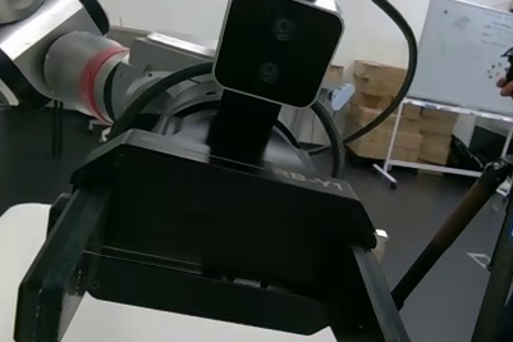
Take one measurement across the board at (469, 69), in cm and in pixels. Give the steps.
True size ≈ 91.1 cm
Edge pixels: (461, 106), (484, 6)
Size in pixels = √((484 - 461)² + (106 - 6)²) = 103 px
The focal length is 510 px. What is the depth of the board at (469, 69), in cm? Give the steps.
Distance from the camera = focal length × true size / size in pixels = 510 × 91.1 / 103 = 451.1 cm
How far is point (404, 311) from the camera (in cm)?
263.2
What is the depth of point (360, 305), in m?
0.177
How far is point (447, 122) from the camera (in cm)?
501.7
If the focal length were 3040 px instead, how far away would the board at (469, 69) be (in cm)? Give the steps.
Distance from the camera = focal length × true size / size in pixels = 3040 × 91.1 / 103 = 2688.8 cm
